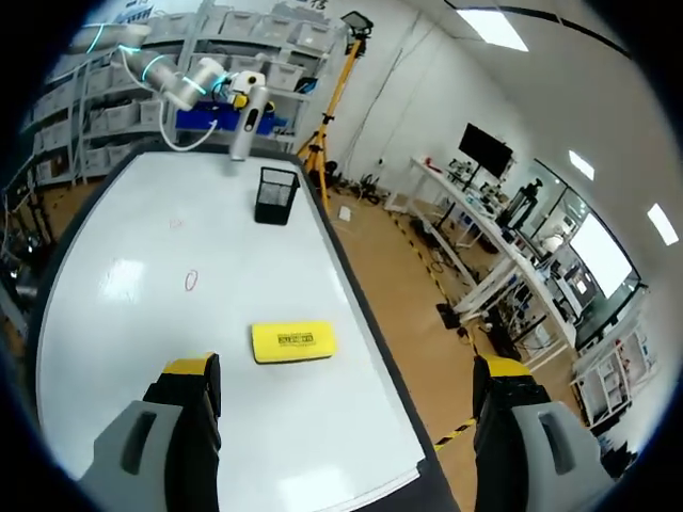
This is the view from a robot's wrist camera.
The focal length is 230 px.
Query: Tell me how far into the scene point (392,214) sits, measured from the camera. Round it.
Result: approx. 105 in
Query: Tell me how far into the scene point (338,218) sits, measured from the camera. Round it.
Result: approx. 84 in
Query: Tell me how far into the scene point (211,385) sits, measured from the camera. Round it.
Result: approx. 3 in
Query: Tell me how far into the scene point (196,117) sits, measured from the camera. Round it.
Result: approx. 49 in
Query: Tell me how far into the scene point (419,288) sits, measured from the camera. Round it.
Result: approx. 72 in
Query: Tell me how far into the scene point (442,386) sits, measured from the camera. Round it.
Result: approx. 47 in
